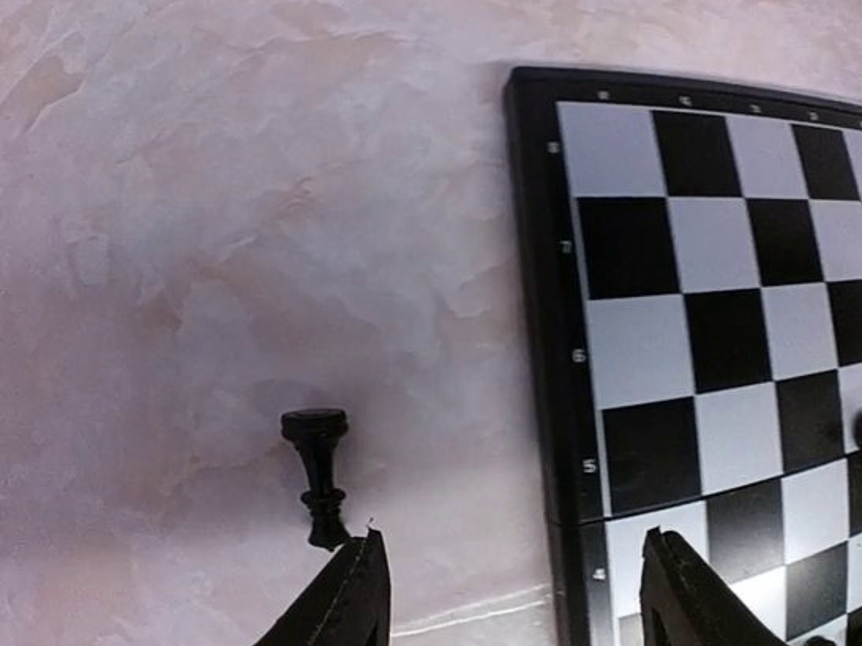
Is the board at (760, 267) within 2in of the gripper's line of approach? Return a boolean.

false

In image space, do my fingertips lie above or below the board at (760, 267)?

below

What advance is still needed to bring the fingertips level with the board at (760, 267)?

98mm

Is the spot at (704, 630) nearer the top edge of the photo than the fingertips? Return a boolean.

false

